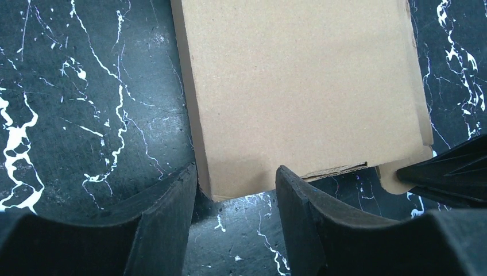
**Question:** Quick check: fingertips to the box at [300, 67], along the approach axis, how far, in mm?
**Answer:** 71

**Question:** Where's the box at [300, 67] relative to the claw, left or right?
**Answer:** right

